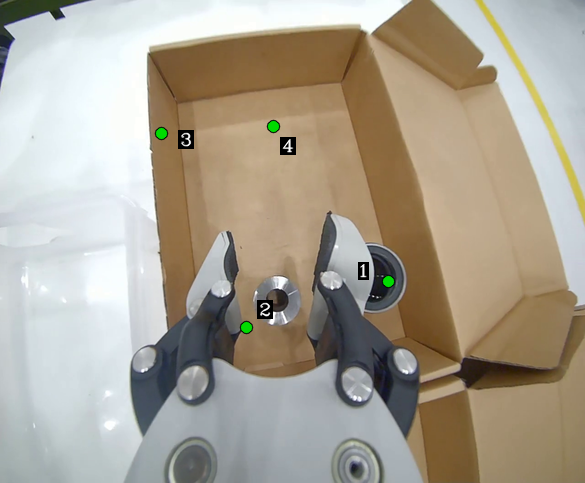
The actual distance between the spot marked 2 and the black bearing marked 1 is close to 14.0 cm.
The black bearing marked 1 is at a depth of 16.3 cm.
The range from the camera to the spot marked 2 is 21.6 cm.
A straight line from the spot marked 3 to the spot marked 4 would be 11.8 cm long.
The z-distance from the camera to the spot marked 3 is 19.8 cm.
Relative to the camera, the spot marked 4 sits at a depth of 25.2 cm.
